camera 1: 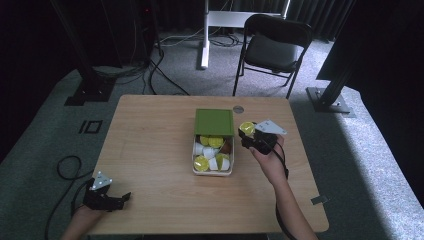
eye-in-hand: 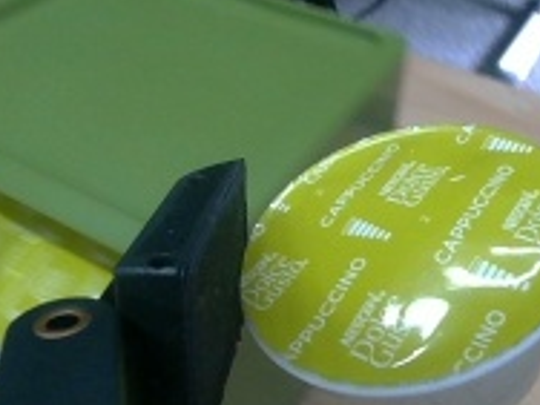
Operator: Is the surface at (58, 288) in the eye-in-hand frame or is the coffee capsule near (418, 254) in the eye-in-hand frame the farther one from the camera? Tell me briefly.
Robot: the surface at (58, 288) in the eye-in-hand frame
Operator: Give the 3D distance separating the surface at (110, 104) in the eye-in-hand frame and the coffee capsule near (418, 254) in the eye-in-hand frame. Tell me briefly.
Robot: ~12.5 centimeters
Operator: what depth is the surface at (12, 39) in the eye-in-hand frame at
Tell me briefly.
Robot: About 21.0 centimeters.
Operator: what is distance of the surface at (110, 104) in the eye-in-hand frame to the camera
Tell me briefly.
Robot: Roughly 18.3 centimeters.
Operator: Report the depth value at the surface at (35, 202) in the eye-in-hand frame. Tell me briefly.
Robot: Approximately 14.9 centimeters.
